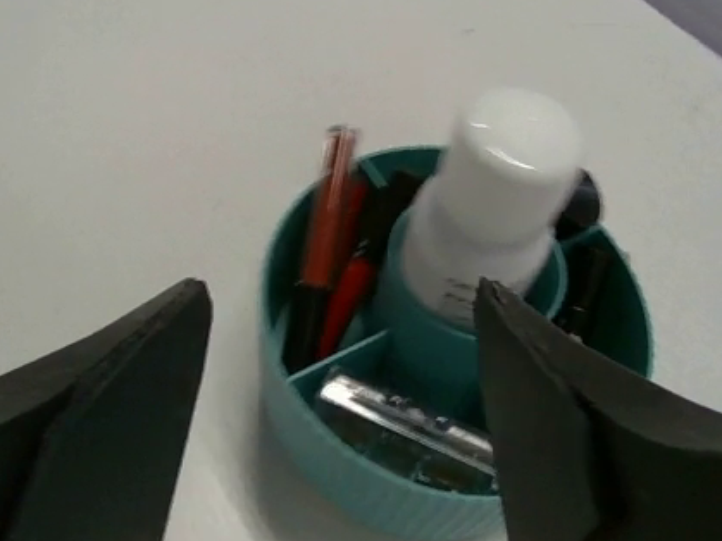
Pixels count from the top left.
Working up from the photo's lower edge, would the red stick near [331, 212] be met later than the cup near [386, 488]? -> yes
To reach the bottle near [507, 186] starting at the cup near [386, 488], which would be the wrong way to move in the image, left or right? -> left
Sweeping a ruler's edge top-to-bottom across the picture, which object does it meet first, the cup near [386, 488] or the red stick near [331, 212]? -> the red stick
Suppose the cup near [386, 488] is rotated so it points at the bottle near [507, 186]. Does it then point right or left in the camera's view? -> right
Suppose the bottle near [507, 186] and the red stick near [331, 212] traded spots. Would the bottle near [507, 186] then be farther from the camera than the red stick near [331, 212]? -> yes
